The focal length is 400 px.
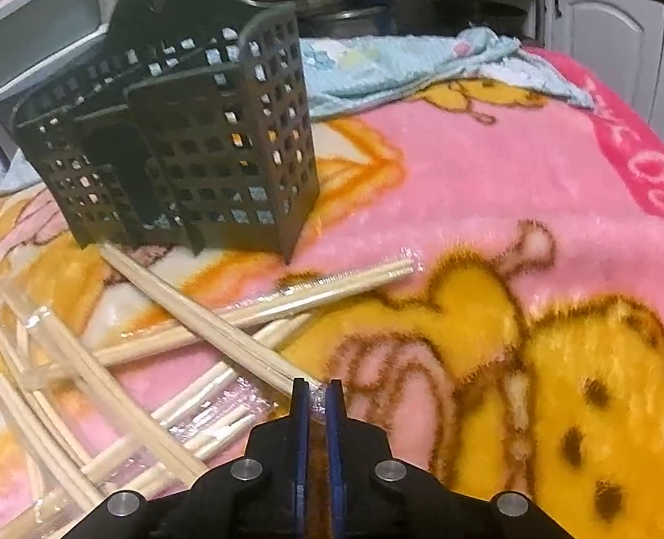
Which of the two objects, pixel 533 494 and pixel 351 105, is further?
pixel 351 105

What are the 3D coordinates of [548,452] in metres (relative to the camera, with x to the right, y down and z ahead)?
(0.082, 0.067, 0.120)

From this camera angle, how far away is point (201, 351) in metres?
0.174

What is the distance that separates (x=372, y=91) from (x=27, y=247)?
34.6cm

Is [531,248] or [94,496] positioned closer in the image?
[94,496]

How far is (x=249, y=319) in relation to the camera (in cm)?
17.3

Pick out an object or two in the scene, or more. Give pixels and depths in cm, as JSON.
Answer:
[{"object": "green holder", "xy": [192, 144], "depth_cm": 16.9}]

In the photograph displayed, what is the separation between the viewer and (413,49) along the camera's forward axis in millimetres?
385

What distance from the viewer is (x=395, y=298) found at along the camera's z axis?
183 mm

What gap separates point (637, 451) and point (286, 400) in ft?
0.490

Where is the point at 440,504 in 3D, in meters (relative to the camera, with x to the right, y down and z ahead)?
(0.022, 0.046, 0.065)

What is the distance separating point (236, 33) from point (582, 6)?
127.2 cm

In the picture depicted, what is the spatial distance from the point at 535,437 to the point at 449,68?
14.82 inches

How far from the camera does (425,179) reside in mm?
244

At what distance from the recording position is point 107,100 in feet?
0.620

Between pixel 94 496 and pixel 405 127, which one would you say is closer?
pixel 94 496

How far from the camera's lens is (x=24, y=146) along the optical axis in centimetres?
18.9

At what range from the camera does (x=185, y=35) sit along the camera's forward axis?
195 millimetres
